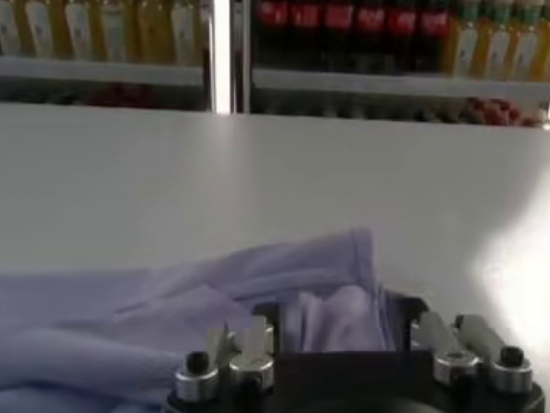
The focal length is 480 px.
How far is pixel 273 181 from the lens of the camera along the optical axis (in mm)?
419

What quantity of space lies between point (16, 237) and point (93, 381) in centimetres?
13.6

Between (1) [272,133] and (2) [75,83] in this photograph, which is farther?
(2) [75,83]

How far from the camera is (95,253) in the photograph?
12.58 inches

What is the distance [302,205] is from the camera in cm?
38.2

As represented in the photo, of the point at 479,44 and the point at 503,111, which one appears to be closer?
the point at 479,44

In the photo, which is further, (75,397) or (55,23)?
(55,23)

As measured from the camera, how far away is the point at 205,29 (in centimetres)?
93.3

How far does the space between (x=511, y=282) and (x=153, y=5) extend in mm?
956

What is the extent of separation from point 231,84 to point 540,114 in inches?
35.83

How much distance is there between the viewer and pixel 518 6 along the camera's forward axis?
0.999 meters

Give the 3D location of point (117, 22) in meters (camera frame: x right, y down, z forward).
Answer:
(-0.324, -0.384, 1.036)

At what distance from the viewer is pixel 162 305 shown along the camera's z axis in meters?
0.272

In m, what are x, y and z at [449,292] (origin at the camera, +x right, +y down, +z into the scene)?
(0.110, 0.054, 0.291)

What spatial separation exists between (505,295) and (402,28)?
2.845ft

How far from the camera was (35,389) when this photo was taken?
25.1 centimetres

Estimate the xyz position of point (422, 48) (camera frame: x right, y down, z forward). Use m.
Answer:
(0.333, -0.357, 1.049)

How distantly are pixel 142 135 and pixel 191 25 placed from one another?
24.23 inches

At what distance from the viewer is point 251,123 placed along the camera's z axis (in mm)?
539

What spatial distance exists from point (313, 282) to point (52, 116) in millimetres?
390

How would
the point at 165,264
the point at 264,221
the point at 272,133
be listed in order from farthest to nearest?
the point at 272,133, the point at 264,221, the point at 165,264

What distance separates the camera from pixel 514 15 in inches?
40.00

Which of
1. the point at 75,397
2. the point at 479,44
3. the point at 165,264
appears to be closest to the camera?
the point at 75,397
